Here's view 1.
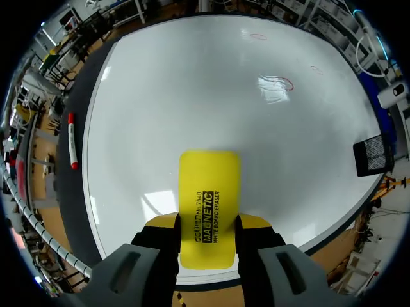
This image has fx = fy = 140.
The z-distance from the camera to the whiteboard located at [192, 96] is 17 cm.
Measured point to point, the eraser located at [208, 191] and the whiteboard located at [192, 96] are 13 cm apart.
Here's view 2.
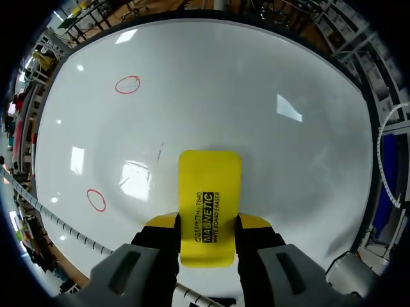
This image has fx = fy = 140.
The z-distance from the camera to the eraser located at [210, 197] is 9 cm.
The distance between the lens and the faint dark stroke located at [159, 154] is 13 cm.
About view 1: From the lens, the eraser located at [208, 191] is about 9 cm away.
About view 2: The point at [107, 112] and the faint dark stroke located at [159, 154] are 10 cm apart.
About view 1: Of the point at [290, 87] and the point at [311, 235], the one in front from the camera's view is the point at [311, 235].
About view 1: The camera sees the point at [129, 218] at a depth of 14 cm.
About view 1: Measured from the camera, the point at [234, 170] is 10 cm away.
